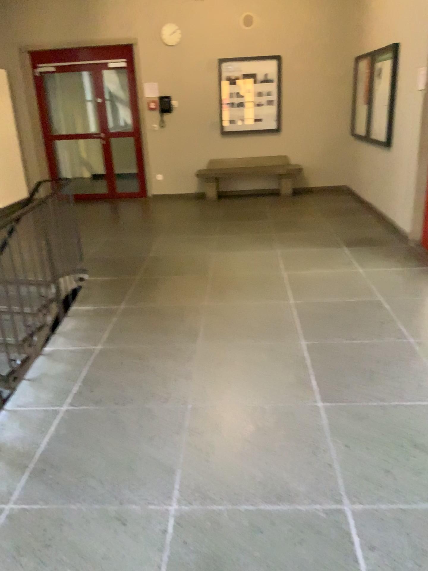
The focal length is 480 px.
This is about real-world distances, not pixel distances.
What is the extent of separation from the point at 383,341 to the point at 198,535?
1.82m

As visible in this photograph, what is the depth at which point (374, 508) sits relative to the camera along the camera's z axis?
72.8 inches

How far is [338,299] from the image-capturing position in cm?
371

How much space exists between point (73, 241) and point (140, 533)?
9.04ft

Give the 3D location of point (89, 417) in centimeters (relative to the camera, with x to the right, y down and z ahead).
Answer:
(-65, 72, 250)

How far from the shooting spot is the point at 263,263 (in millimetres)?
4605

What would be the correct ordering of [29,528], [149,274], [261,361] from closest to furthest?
1. [29,528]
2. [261,361]
3. [149,274]

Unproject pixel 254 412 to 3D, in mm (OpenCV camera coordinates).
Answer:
(212, 689, 2467)

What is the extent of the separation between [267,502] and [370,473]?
1.53ft

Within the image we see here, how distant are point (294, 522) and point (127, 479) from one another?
725mm

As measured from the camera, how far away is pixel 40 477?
2100 mm

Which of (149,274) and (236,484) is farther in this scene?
(149,274)

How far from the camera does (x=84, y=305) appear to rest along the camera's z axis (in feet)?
12.7

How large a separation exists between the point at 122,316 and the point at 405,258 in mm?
2699

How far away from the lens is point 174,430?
2369 mm

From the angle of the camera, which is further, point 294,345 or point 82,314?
point 82,314

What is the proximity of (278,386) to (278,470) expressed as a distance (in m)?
0.65

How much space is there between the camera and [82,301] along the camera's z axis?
3.97 m

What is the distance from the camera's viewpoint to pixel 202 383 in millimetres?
2748

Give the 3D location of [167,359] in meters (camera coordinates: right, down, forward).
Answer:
(-0.29, 0.51, 3.02)

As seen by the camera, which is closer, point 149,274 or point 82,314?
point 82,314

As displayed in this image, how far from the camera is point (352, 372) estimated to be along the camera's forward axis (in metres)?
2.75

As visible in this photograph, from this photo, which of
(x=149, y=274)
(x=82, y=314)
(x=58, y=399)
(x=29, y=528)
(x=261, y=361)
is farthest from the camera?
(x=149, y=274)
